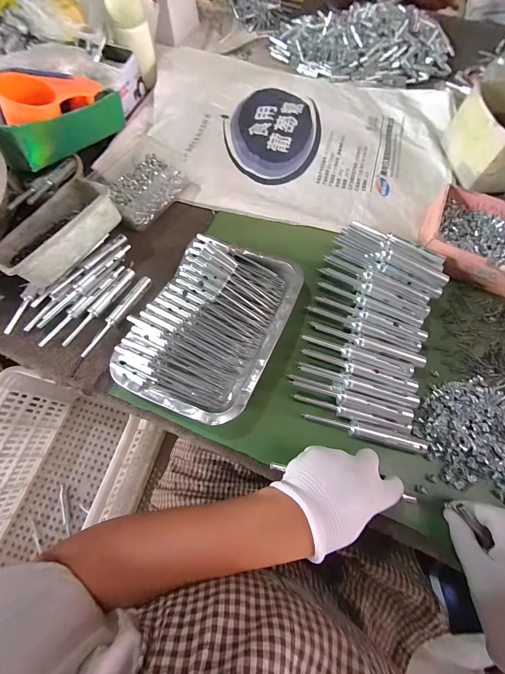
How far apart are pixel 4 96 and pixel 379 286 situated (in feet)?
1.94

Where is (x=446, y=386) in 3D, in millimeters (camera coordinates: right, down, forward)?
(256, 66, 365)

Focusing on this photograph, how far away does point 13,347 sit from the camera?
0.39m

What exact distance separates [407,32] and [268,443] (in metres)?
0.93

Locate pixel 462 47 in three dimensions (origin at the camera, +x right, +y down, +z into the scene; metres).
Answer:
(0.529, -0.730, 0.696)

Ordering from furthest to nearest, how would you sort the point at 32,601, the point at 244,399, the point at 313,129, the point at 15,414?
the point at 15,414, the point at 313,129, the point at 244,399, the point at 32,601

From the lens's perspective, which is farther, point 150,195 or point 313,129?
point 313,129

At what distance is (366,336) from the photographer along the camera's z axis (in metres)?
0.37

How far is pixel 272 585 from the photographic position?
0.815ft

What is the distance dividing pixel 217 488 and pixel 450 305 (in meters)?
0.46

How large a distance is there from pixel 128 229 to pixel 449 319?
516mm

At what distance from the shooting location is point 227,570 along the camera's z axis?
0.803 feet

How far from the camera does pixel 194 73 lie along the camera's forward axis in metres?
0.59

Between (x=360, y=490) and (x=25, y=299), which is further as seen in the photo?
(x=25, y=299)

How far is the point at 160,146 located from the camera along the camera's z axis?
514 millimetres

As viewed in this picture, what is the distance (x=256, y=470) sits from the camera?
33.6 centimetres

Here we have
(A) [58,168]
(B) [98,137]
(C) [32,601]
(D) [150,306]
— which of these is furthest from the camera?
(B) [98,137]

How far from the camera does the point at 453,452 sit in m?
0.34

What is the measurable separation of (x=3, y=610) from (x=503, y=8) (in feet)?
10.00

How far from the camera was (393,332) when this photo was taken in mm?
369

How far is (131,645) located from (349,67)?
0.97m

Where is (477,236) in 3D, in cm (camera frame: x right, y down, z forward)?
(36.2, -16.2, 44.5)

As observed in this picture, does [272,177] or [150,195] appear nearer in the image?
[150,195]
